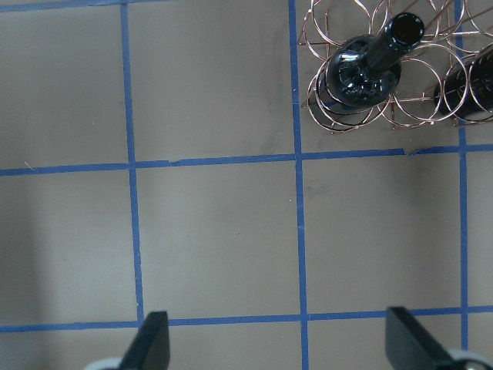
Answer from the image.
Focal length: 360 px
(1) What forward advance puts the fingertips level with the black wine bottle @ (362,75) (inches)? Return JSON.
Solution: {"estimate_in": 7.5}
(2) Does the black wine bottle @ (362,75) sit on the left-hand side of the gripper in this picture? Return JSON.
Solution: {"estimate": false}
